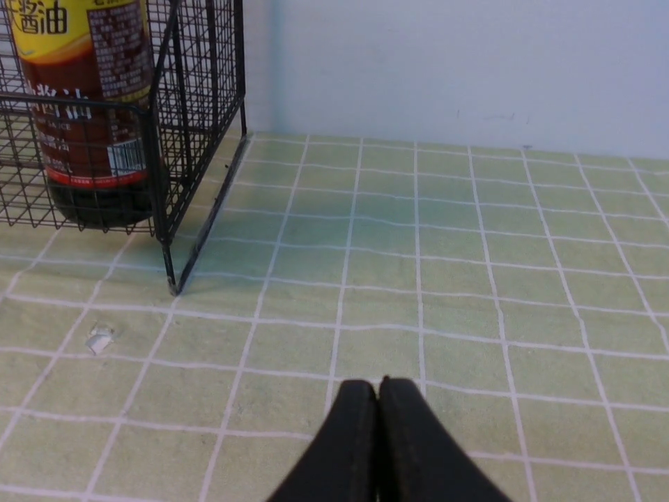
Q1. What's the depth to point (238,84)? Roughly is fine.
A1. 56 centimetres.

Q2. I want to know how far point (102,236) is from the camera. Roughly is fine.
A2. 46 centimetres.

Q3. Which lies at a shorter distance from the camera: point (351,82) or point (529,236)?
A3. Point (529,236).

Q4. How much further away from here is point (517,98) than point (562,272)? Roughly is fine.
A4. 13 centimetres.

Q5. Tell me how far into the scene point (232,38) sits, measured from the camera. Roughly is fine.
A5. 53 centimetres.

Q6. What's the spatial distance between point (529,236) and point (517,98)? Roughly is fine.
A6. 16 centimetres.

